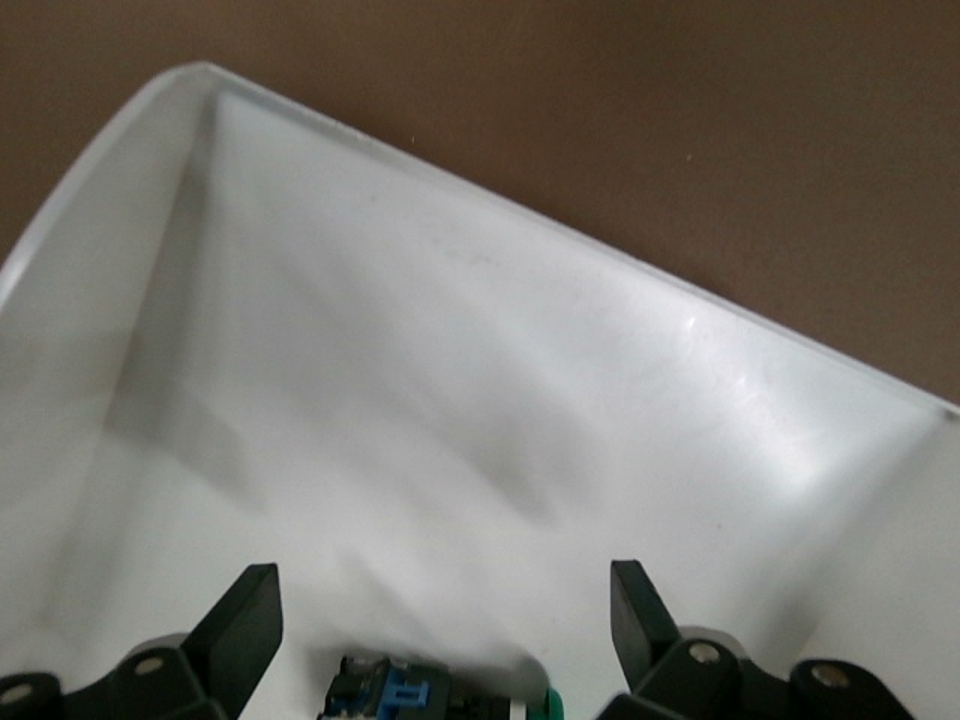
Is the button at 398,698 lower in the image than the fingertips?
yes

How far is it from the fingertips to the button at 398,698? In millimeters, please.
57

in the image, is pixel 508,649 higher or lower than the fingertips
lower

